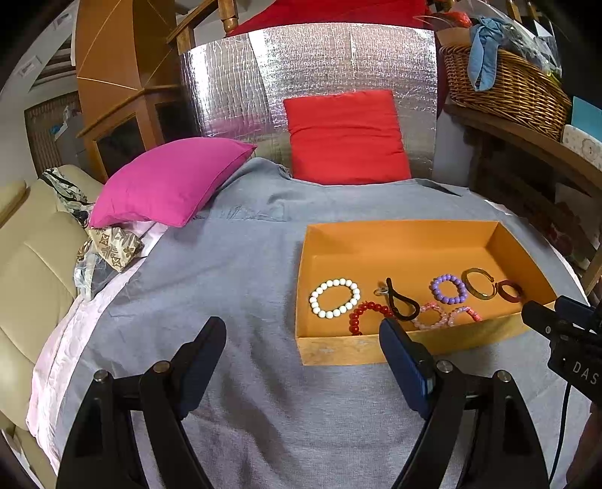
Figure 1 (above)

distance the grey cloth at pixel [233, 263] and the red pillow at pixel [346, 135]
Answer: 57.2 cm.
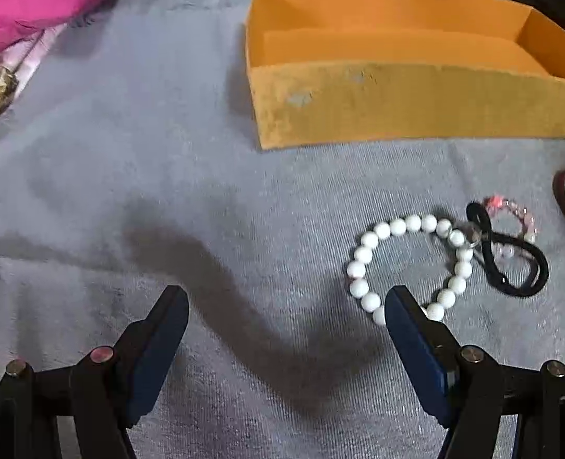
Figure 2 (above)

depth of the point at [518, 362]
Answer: 12.5 cm.
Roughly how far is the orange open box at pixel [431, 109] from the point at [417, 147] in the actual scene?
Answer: 3.0 cm.
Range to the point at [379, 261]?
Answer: 16.5 cm.
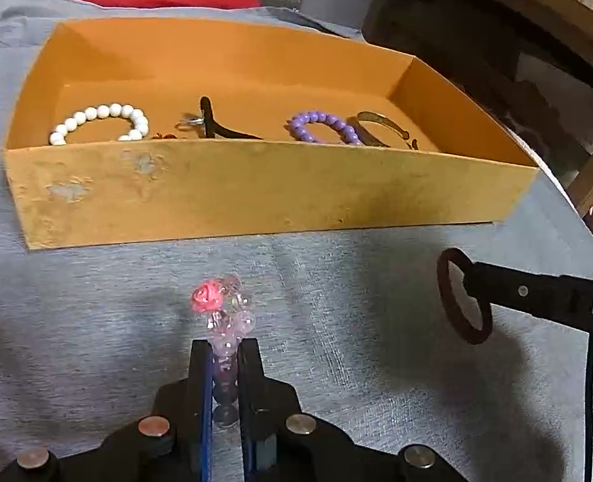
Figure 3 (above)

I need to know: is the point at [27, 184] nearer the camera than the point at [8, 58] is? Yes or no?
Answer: Yes.
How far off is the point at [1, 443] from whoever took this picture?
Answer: 10.3 cm.
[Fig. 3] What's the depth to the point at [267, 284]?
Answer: 19.5 cm.
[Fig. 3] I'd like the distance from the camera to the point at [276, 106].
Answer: 32.7 cm.
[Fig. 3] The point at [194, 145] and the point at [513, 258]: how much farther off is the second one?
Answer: 13.9 cm.
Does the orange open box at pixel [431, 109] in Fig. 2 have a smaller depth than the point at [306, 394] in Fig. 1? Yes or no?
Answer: Yes.
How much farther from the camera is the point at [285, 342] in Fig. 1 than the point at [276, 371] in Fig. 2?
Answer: 13.2 cm.
